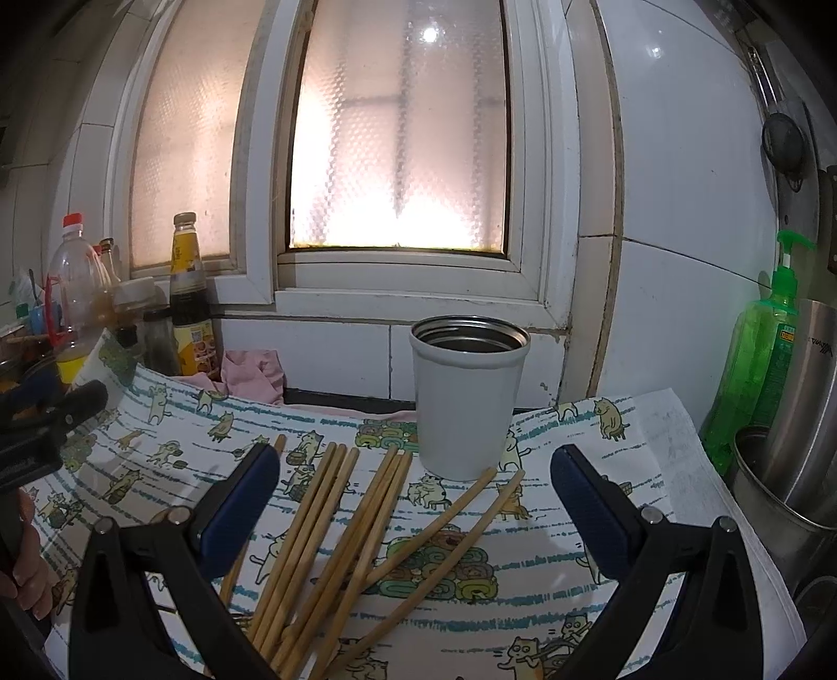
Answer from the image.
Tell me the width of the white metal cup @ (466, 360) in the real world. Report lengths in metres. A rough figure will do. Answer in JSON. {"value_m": 0.07}
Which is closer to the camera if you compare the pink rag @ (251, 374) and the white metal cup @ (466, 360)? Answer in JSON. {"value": "white metal cup"}
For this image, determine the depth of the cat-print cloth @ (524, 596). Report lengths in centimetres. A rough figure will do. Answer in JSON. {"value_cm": 14}
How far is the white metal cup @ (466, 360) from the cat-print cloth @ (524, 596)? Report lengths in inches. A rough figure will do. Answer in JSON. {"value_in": 6}
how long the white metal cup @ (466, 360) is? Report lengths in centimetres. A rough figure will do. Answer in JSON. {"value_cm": 14}
